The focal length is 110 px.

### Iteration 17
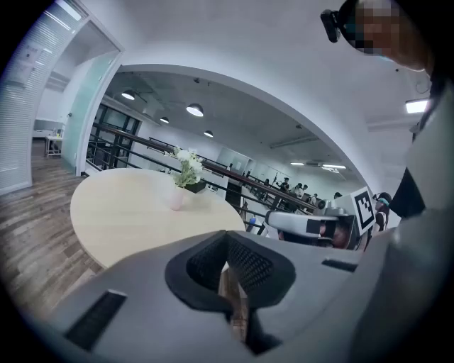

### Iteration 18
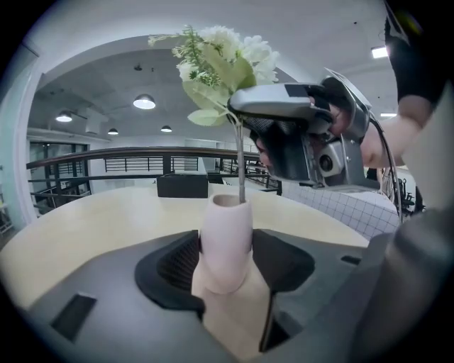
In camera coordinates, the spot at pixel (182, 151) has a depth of 791 mm.
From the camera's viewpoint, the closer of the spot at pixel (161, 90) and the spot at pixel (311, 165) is the spot at pixel (311, 165).
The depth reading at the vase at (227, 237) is 84 mm.
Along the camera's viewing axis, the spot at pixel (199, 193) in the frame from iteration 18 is 429 mm out.
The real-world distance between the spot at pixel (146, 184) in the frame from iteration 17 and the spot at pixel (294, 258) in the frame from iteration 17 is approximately 809 mm.
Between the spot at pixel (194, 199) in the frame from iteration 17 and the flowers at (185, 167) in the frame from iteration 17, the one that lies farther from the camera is the spot at pixel (194, 199) in the frame from iteration 17.
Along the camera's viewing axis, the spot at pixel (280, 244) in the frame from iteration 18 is 60 mm out.
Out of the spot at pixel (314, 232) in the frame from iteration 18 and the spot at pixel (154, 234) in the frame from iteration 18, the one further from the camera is the spot at pixel (314, 232) in the frame from iteration 18.
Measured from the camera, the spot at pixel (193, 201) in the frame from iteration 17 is 693 mm away.
